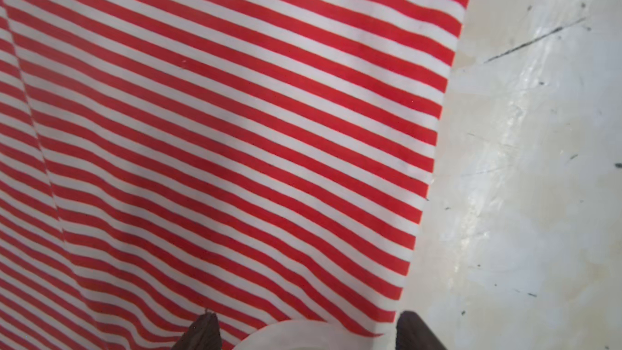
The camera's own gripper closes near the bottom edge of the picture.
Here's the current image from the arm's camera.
left or right of the jaws: the cloth at (153, 81)
Left
Along the approach direction, how far is the cloth at (153, 81) past the fingertips?
About 3.3 inches
